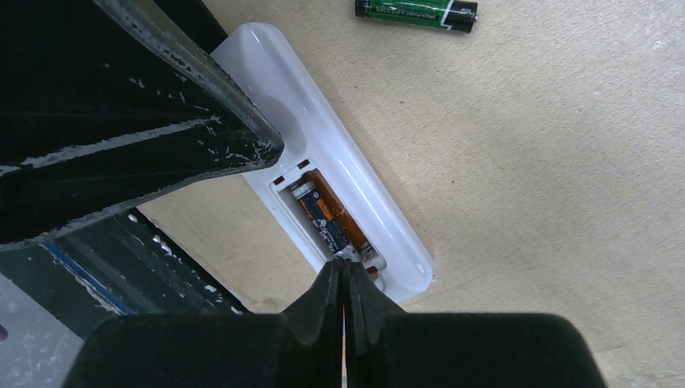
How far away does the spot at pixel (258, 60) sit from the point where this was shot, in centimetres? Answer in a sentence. The distance between the lens and the spot at pixel (258, 60) is 13.2 centimetres.
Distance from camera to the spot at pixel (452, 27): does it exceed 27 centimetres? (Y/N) N
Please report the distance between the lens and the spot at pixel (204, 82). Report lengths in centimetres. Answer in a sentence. The estimated depth of the spot at pixel (204, 82) from the camera is 8.0 centimetres.
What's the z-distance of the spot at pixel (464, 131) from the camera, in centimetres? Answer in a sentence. Looking through the camera, the spot at pixel (464, 131) is about 14.2 centimetres away.
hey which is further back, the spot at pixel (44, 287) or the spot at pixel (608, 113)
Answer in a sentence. Checking the spot at pixel (44, 287) against the spot at pixel (608, 113), the farther from the camera turns out to be the spot at pixel (44, 287).
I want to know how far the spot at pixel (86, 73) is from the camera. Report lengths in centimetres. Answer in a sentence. The distance from the camera to the spot at pixel (86, 73) is 6.7 centimetres.
